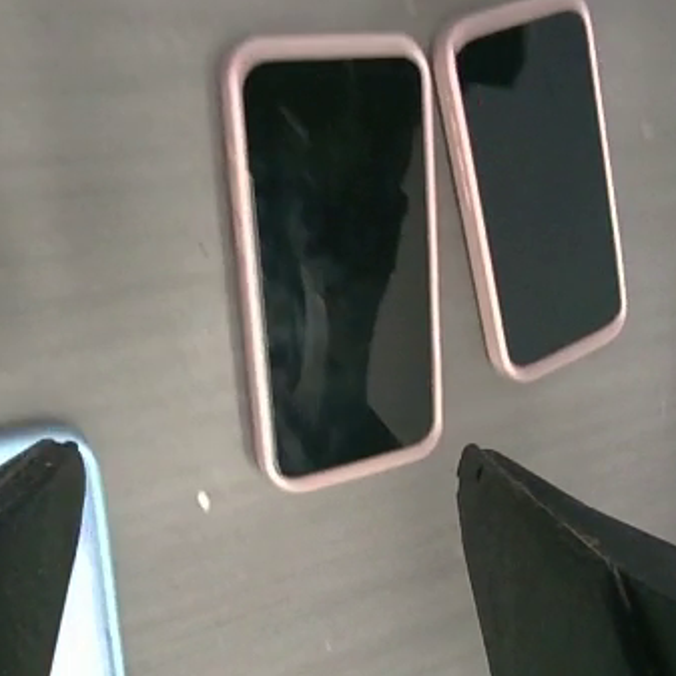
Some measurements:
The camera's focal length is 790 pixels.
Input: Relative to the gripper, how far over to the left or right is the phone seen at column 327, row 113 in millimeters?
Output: right 19
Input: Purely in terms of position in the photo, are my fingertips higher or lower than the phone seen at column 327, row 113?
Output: lower
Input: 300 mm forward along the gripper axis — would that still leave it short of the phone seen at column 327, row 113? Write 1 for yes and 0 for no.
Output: 0
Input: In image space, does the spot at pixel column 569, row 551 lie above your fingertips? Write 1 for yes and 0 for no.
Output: 0
